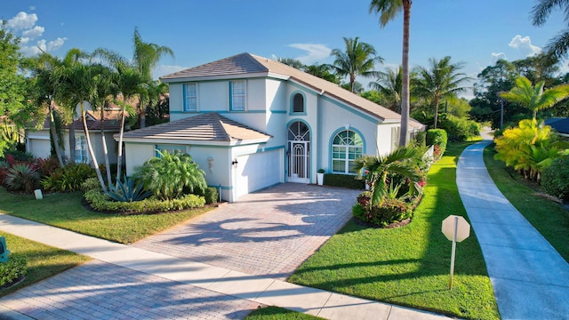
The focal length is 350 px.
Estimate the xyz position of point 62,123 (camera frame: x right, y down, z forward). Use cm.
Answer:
(-1354, -225, 2133)

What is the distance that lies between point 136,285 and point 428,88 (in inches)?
1392

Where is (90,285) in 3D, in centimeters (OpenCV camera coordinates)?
(-453, 293, 814)

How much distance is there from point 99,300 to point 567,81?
58.3 m

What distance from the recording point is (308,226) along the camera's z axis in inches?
479

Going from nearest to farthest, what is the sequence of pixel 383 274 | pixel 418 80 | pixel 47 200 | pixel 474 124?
pixel 383 274
pixel 47 200
pixel 418 80
pixel 474 124

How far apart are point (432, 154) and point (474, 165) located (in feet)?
9.81

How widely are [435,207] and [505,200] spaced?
148 inches

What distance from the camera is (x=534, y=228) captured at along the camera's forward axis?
11477mm

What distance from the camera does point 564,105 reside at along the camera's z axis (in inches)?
1646

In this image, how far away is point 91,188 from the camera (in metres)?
17.0

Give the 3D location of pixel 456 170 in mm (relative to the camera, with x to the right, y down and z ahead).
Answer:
(11527, 685, 23406)

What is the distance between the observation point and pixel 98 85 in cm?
1468

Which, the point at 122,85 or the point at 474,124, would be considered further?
the point at 474,124

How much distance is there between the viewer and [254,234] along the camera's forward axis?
11469 mm

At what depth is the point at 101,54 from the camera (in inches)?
735

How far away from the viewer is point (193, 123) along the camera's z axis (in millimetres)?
17969

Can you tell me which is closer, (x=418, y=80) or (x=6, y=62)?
(x=6, y=62)

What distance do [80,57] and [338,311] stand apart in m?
18.7

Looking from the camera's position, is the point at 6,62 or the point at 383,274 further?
the point at 6,62

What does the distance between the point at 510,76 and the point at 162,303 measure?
213 ft

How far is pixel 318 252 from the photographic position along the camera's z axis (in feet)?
32.0

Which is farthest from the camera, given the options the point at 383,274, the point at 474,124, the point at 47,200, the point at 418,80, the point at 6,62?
the point at 474,124
